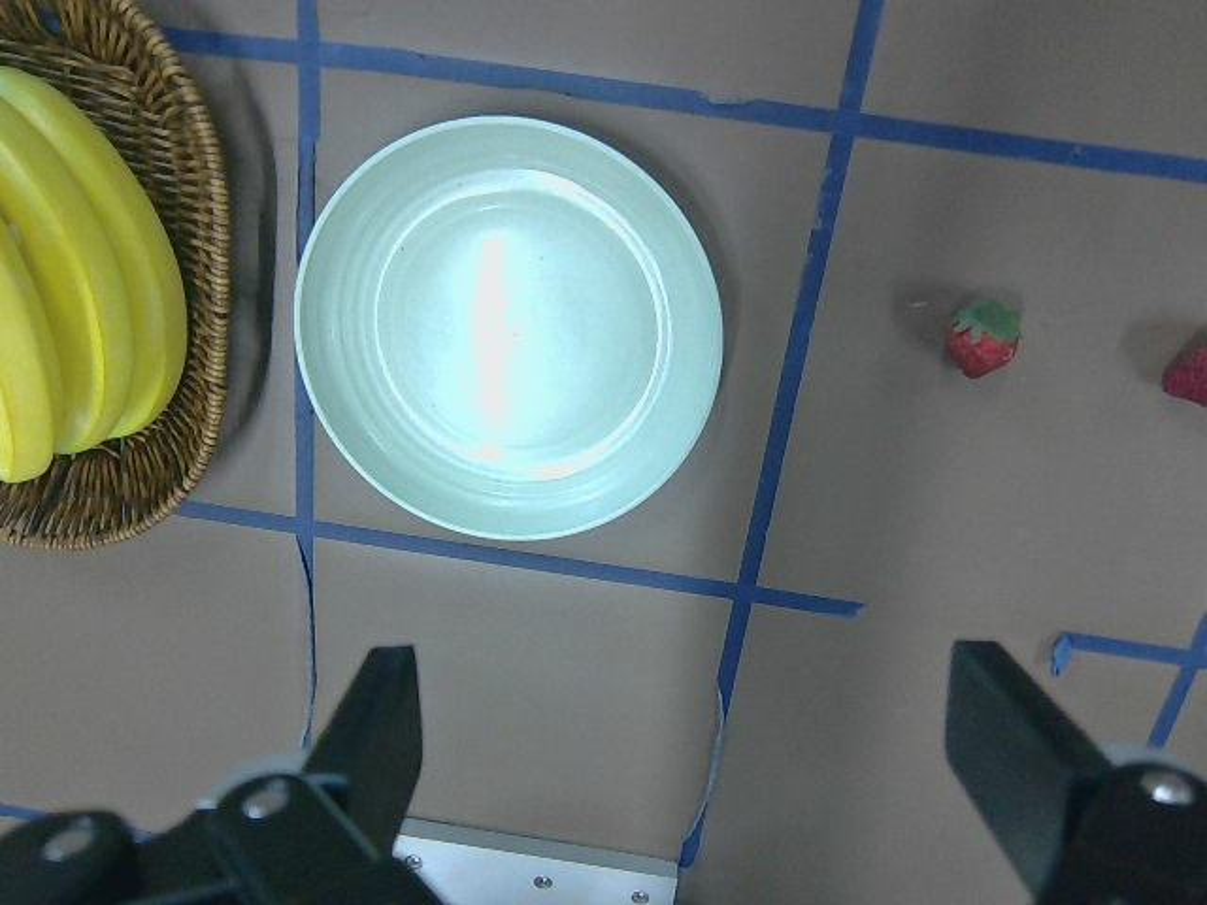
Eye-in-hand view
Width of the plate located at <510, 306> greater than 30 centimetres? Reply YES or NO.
NO

